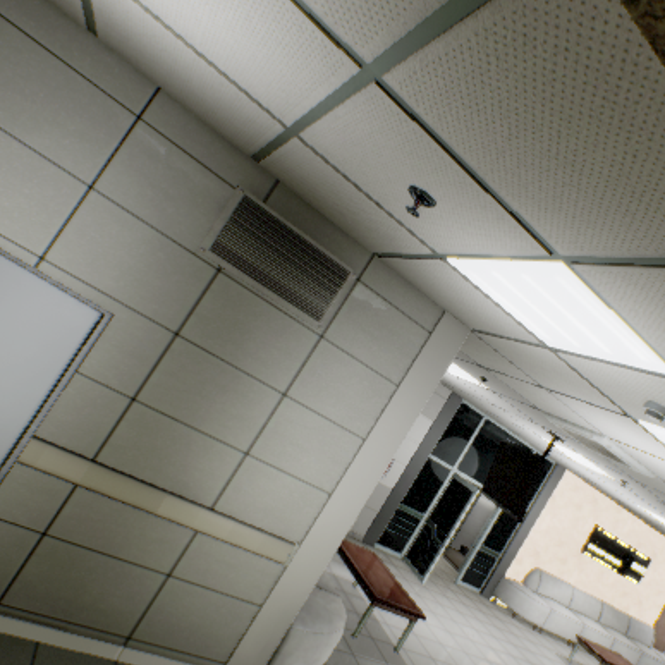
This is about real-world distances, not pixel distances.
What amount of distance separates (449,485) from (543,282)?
8.77m

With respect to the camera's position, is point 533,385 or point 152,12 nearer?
point 152,12

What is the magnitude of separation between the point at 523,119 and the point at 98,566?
3.68 metres

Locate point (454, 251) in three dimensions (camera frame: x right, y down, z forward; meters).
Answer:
(0.65, -0.41, 2.85)

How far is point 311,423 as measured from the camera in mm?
4049

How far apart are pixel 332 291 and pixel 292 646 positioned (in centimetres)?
277

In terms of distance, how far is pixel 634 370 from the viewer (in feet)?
9.07

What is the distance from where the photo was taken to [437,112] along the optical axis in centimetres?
176

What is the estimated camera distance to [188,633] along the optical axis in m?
3.97

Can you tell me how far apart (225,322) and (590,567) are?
1215cm

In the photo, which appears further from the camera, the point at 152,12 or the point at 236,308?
the point at 236,308

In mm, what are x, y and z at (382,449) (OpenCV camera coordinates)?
(407, 924, 4220)

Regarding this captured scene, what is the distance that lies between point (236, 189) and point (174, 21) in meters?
1.28

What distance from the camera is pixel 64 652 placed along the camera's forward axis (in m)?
3.67

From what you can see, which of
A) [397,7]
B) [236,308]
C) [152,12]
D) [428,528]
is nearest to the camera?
[397,7]

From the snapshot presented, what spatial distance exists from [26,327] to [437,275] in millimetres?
2259

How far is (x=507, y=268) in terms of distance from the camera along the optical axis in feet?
8.48

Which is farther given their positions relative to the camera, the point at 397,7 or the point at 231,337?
the point at 231,337

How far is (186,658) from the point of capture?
3.99 m

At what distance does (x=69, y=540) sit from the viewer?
3.66 m

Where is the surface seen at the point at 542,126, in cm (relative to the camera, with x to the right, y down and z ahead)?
(57, -55, 147)

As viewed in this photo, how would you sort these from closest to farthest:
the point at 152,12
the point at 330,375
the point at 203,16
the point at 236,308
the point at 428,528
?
the point at 203,16 < the point at 152,12 < the point at 236,308 < the point at 330,375 < the point at 428,528

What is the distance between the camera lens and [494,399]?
756cm
